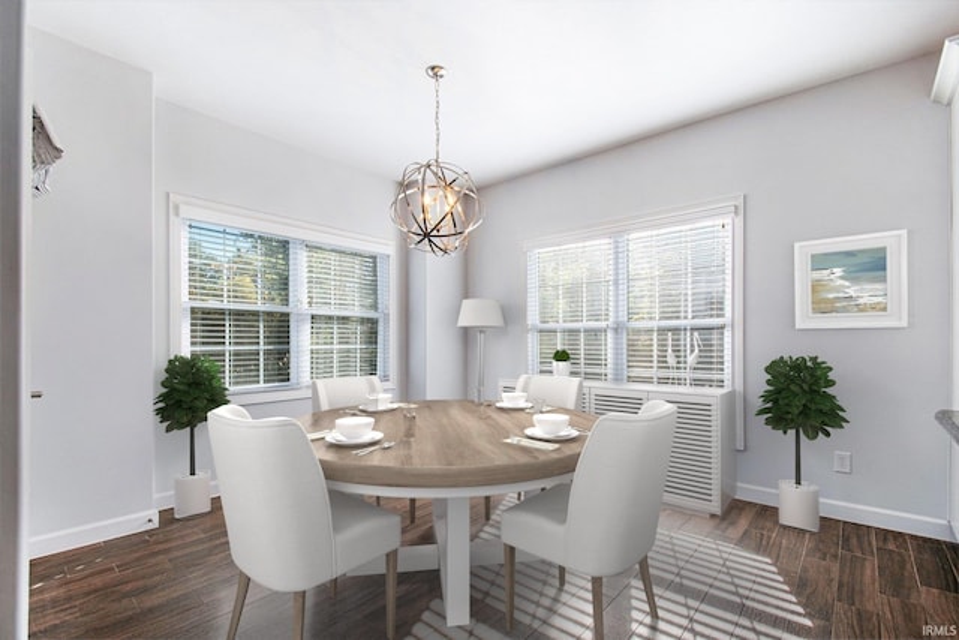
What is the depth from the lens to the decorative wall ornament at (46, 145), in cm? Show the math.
Edges: (35, 104), (35, 196)
True size parallel to the image plane ≈ 34.9 cm
Apparent size = 196 − 104 = 92 px
Focal length ≈ 460 px
Depth = focal length × true size ÷ apparent size = 460 × 34.9 ÷ 92 = 174.5 cm
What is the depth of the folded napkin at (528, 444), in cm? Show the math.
Edges: (504, 438), (558, 448)
True size parallel to the image plane ≈ 21.9 cm
Apparent size = √((558 − 504)² + (448 − 438)²) = 55 px
Depth = focal length × true size ÷ apparent size = 460 × 21.9 ÷ 55 = 183.2 cm
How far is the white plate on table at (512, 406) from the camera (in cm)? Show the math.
Edges: (494, 405), (533, 406)
True size parallel to the image plane ≈ 22.2 cm
Apparent size = √((533 − 494)² + (406 − 405)²) = 39 px
Depth = focal length × true size ÷ apparent size = 460 × 22.2 ÷ 39 = 261.8 cm
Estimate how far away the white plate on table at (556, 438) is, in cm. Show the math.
Edges: (524, 433), (580, 434)
True size parallel to the image plane ≈ 23.4 cm
Apparent size = √((580 − 524)² + (434 − 433)²) = 56 px
Depth = focal length × true size ÷ apparent size = 460 × 23.4 ÷ 56 = 192.2 cm
